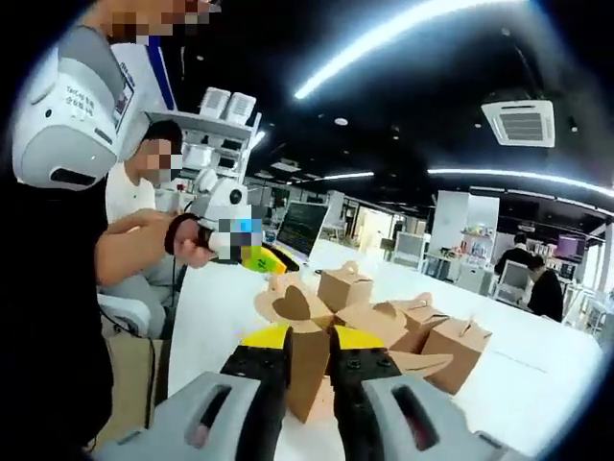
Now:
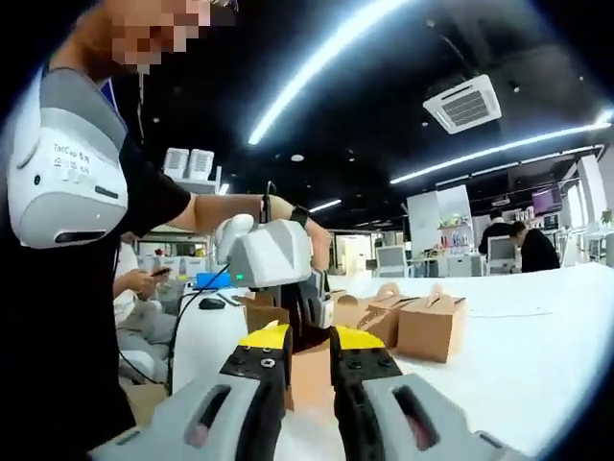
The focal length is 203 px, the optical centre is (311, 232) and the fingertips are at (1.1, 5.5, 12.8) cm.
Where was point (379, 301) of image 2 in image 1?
[412, 309]
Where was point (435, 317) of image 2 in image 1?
[463, 348]
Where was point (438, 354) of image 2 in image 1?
[452, 383]
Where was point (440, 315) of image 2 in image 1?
[471, 349]
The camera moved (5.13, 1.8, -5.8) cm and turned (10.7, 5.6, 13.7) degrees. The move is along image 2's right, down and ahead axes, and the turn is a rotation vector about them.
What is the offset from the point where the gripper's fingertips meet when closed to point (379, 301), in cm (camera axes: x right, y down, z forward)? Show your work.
In image 1: (412, 309)
Lens distortion: too large to triangulate
Depth by eye ≈ 35.7 cm
Right of the camera ≈ 13.1 cm
Down from the camera ≈ 13.2 cm
From the fingertips = (right, down, depth) - fingertips = (13.1, 13.2, 35.7) - (1.1, 5.5, 12.8) = (12.0, 7.7, 22.9) cm
If I closed now, would that point be between the fingertips? no
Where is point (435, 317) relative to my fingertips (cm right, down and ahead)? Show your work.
In image 1: (463, 348)
Lens distortion: too large to triangulate
Depth by eye ≈ 23.8 cm
Right of the camera ≈ 18.2 cm
Down from the camera ≈ 12.5 cm
From the fingertips = (right, down, depth) - fingertips = (18.2, 12.5, 23.8) - (1.1, 5.5, 12.8) = (17.1, 7.0, 11.0) cm
If I closed now, would that point be between the fingertips? no
